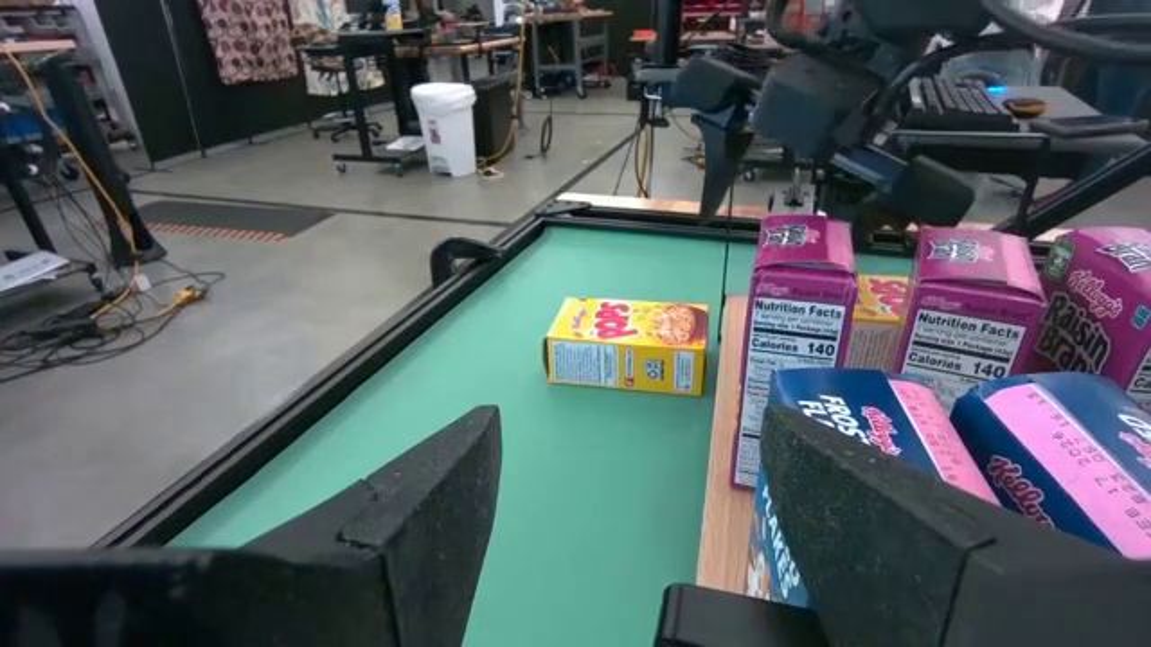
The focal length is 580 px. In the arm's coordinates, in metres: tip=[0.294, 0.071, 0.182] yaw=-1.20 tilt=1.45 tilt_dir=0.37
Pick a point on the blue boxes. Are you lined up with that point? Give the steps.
Blue boxes: at (885, 407)
Spot straight below the gripper: below the image
Offset right in the image ≈ 0.070 m
Offset up in the image ≈ 0.039 m
Image right, in the arm's axes = (cos(yaw), sin(yaw)) = (cos(-1.20), sin(-1.20)) = (0.362, -0.932)
Image up, in the arm's axes = (-sin(yaw), cos(yaw)) = (0.932, 0.362)
Move = offset right * image right + offset up * image up = 0.070 * (0.362, -0.932) + 0.039 * (0.932, 0.362) = (0.062, -0.051) m
New position = tip + move = (0.294, 0.071) + (0.062, -0.051) = (0.356, 0.020) m
Distance to move = sqrt(0.062^2 + (-0.051)^2) = 0.080 m
Lined up (within 0.02 m)? 0.080 >= 0.02, so no
